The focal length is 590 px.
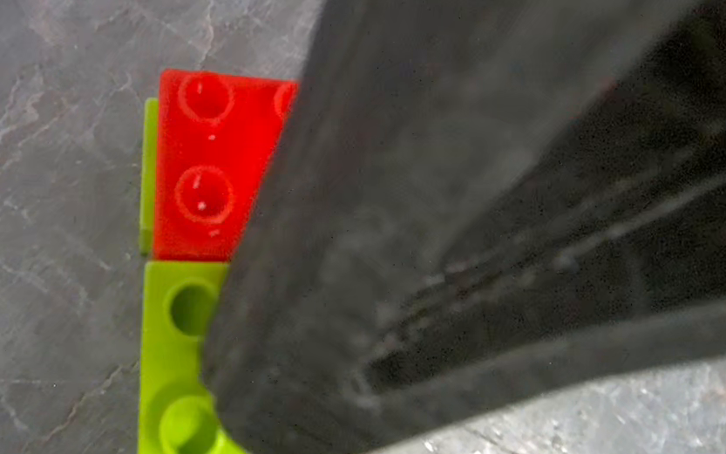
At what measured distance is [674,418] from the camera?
0.618 ft

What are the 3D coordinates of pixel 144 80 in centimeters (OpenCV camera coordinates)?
(-6.2, -3.8, 15.6)

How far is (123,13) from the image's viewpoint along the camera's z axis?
0.16m

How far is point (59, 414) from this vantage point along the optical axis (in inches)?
4.94

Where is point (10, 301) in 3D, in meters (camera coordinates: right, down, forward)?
(-0.085, 0.017, 0.127)

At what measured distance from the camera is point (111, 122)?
0.15 m

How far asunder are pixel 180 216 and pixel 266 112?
0.02 metres

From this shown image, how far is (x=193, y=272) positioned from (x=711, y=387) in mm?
170

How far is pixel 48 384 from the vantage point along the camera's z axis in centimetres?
12.6

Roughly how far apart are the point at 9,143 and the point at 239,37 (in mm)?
71

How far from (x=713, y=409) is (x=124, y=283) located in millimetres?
171

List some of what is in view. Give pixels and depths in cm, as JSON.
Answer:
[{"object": "red brick", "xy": [206, 167], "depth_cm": 9.2}]

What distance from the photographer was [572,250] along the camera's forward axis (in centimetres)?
6.7

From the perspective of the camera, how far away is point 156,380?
8.3 centimetres

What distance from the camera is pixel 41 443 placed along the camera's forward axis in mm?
122
